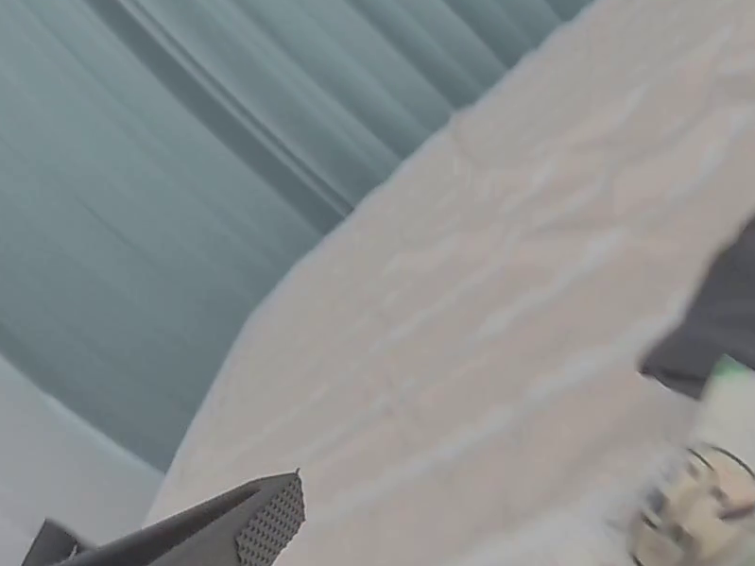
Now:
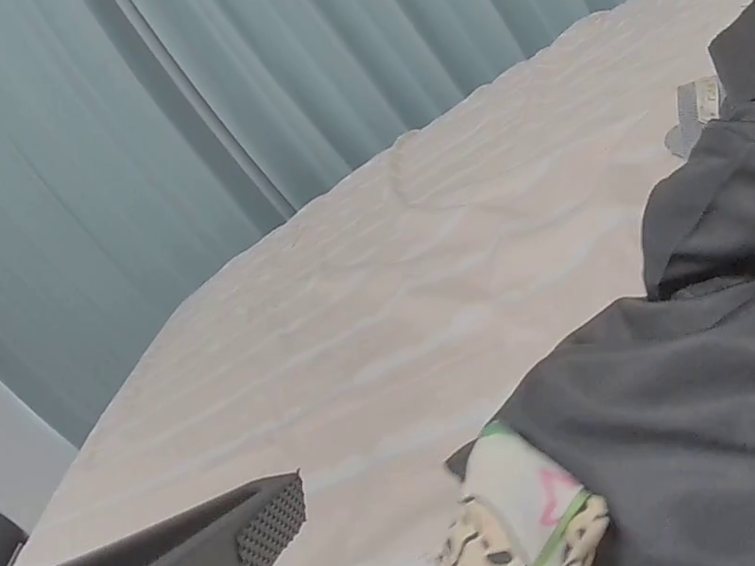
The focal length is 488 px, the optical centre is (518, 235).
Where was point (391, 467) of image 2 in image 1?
[553, 407]
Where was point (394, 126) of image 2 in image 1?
[443, 109]
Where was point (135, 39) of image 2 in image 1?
[170, 61]
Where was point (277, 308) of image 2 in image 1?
[362, 292]
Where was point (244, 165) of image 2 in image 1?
[296, 170]
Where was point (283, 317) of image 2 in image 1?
[371, 298]
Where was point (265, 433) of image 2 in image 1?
[381, 409]
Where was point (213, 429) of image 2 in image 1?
[316, 418]
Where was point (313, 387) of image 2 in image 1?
[428, 353]
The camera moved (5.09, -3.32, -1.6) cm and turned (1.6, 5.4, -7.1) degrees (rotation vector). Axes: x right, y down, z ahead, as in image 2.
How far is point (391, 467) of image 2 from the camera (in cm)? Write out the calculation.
Same point in image 1: (553, 407)
Lens distortion: too large to triangulate
Depth ≈ 23.2 cm
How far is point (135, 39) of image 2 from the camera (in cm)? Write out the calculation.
Same point in image 1: (170, 61)
Lens distortion: too large to triangulate
Depth ≈ 103.8 cm
